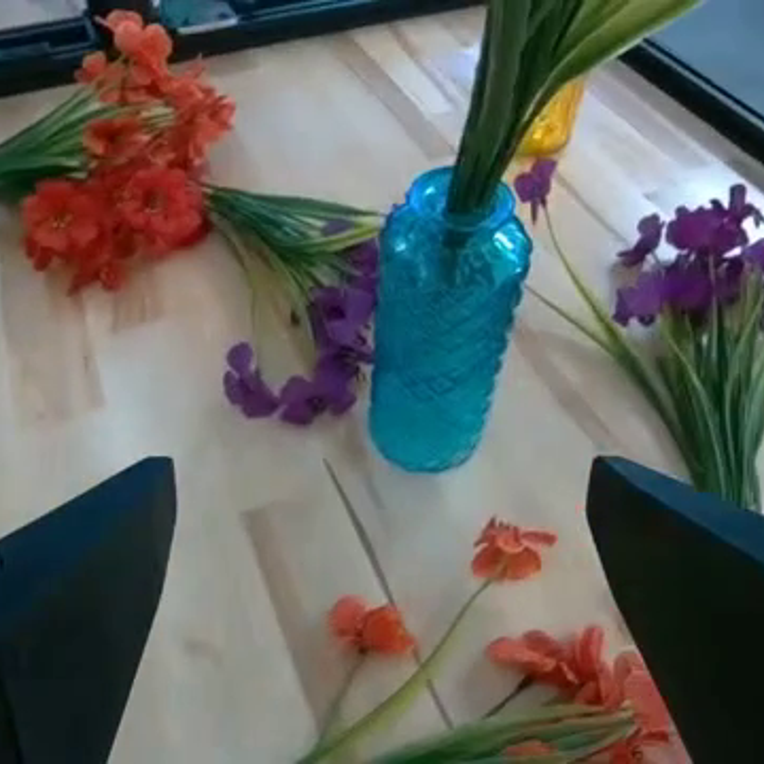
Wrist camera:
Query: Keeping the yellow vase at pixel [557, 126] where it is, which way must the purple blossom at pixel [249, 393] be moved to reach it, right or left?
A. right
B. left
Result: A. right
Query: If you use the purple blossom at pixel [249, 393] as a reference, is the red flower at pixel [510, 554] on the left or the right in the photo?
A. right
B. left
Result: A. right
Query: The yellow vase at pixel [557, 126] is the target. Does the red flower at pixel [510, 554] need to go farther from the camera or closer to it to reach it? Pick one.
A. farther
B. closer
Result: A. farther
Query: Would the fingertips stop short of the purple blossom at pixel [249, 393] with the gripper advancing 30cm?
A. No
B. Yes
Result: A. No
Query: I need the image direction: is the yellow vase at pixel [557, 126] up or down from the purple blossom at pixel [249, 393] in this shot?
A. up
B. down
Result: A. up
